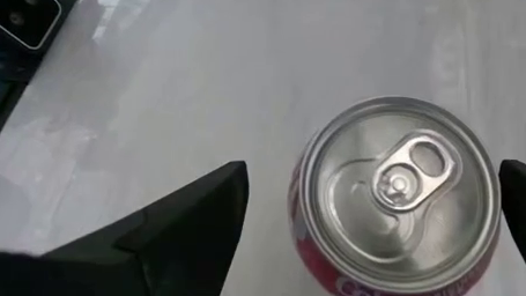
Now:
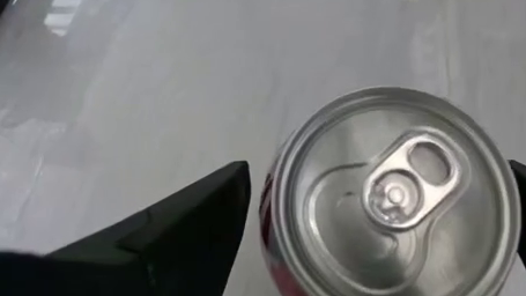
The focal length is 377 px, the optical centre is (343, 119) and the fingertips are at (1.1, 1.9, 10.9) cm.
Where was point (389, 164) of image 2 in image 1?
[394, 159]
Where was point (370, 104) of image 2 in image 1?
[380, 110]
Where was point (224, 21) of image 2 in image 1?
[248, 31]
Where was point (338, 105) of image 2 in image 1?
[352, 111]
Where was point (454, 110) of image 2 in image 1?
[450, 116]
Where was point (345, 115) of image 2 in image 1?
[359, 119]
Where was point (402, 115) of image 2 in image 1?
[407, 119]
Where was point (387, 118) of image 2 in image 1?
[394, 122]
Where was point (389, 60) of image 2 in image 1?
[408, 66]
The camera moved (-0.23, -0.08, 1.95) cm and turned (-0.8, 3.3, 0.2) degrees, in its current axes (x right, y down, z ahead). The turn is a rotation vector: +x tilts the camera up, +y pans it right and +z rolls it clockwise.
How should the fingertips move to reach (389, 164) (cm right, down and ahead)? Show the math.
Match in image 1: (394, 159)
Lens distortion: small
Without the rotation = (394, 159) rotated by (0.8, -3.3, -0.2) degrees = (372, 153)
Disparity in x = 372 − 389 = -17 px
Pixels from centre = 372 − 343 = 29 px
Depth = (focal length × move right − pixels from centre × move ahead) ÷ disparity = (377 × (-0.23) − 29 × 1.95) ÷ (-17) = (-86.71 − 56.55) ÷ (-17) = -143.26 ÷ (-17) = 8.4 cm
Right of the camera = (x − centre x) × depth ÷ focal length = (389 − 343) × 8.4 ÷ 377 = 1.0 cm
Down from the camera = (y − centre y) × depth ÷ focal length = (164 − 119) × 8.4 ÷ 377 = 1.0 cm
From the fingertips = (right, down, depth) − fingertips = (1.0, 1.0, 8.4) − (1.1, 1.9, 10.9) = (-0.1, -0.9, -2.5) cm
Is that point where the fingertips would close? maybe
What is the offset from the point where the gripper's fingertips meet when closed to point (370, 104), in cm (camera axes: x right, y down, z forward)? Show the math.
Match in image 1: (380, 110)
Lens distortion: small
Without the rotation = (380, 110) rotated by (0.8, -3.3, -0.2) degrees = (358, 105)
Disparity in x = 358 − 370 = -12 px
Pixels from centre = 358 − 343 = 15 px
Depth = (focal length × move right − pixels from centre × move ahead) ÷ disparity = (377 × (-0.23) − 15 × 1.95) ÷ (-12) = (-86.71 − 29.25) ÷ (-12) = -115.96 ÷ (-12) = 9.7 cm
Right of the camera = (x − centre x) × depth ÷ focal length = (370 − 343) × 9.7 ÷ 377 = 0.7 cm
Down from the camera = (y − centre y) × depth ÷ focal length = (104 − 119) × 9.7 ÷ 377 = -0.4 cm
From the fingertips = (right, down, depth) − fingertips = (0.7, -0.4, 9.7) − (1.1, 1.9, 10.9) = (-0.4, -2.3, -1.2) cm
Is that point where the fingertips would close? no
